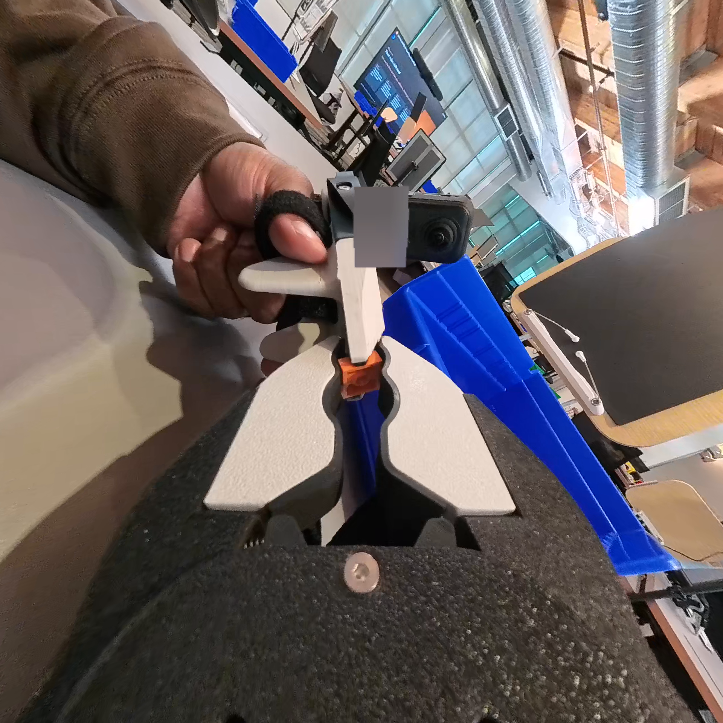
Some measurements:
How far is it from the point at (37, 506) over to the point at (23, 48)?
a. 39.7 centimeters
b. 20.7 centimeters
b.
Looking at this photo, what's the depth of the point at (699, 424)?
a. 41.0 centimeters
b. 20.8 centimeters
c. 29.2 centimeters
a.
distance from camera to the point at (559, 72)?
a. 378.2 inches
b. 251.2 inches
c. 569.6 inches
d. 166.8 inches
d.
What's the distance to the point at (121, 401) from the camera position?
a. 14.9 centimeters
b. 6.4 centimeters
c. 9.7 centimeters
a.
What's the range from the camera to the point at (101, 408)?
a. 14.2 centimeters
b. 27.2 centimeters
a.
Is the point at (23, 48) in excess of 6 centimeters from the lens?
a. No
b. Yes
b.
